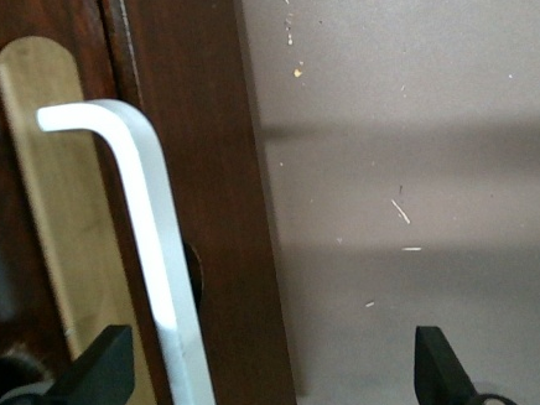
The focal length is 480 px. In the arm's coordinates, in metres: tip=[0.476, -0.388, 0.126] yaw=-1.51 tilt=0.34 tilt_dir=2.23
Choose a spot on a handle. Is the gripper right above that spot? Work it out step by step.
Handle: at (123, 126)
Where the gripper would land: (350, 200)
Error right in the image ≈ -0.039 m
Error up in the image ≈ 0.076 m
Image right, in the arm's axes = (cos(yaw), sin(yaw)) = (cos(-1.51), sin(-1.51)) = (0.061, -0.998)
Image up, in the arm's axes = (-sin(yaw), cos(yaw)) = (0.998, 0.061)
Move = error right * image right + error up * image up = -0.039 * (0.061, -0.998) + 0.076 * (0.998, 0.061) = (0.073, 0.044) m
New position = tip + move = (0.476, -0.388) + (0.073, 0.044) = (0.549, -0.344) m
Length of the move = sqrt(0.073^2 + 0.044^2) = 0.085 m
Lined up (within 0.02 m)? 0.085 >= 0.02, so no
